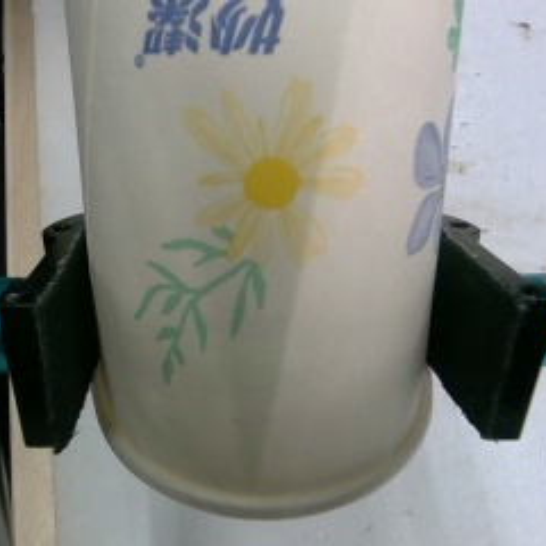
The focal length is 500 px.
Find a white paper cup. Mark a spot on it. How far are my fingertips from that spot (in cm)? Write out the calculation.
Where the fingertips would meet: pixel (254, 301), depth ≈ 11.2 cm
White paper cup: pixel (260, 105), depth ≈ 6.4 cm
Forward = object depth - fingertip depth = 6.4 - 11.2 = -4.8 cm
Right of the fingertips ≈ -0.3 cm
Down from the fingertips ≈ -2.8 cm
Straight-line distance = √(forward² + right² + down²) = √((-4.8)² + (-0.3)² + (-2.8)²) = 5.6 cm
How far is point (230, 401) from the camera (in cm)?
7.6
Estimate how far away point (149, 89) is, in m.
0.066
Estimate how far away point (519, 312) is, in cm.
7.1
